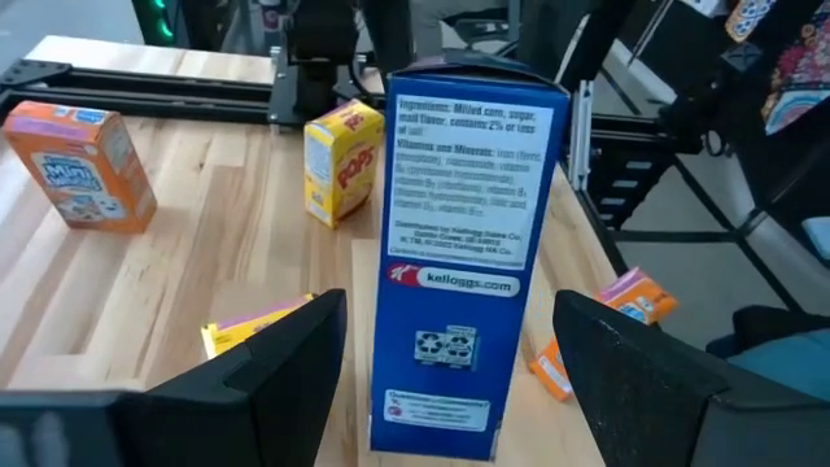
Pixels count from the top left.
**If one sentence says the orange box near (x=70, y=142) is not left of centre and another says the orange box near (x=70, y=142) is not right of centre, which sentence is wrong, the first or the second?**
the first

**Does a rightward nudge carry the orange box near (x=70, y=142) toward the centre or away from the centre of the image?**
toward the centre

